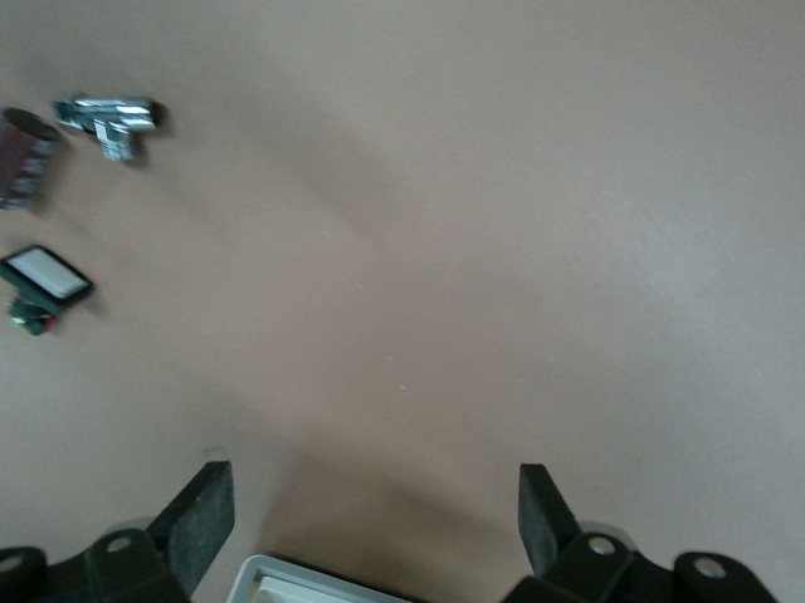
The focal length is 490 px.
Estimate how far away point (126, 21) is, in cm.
29.1
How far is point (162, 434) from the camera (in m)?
0.405
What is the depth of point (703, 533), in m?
0.393
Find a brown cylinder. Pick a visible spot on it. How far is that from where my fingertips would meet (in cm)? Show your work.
Where the fingertips would meet: pixel (375, 490), depth ≈ 16.4 cm
Brown cylinder: pixel (29, 141), depth ≈ 30.1 cm
Forward = object depth - fingertip depth = 30.1 - 16.4 = 13.7 cm
Right of the fingertips ≈ -22.4 cm
Down from the fingertips ≈ -16.5 cm
Straight-line distance = √(forward² + right² + down²) = √(13.7² + (-22.4)² + (-16.5)²) = 31.0 cm
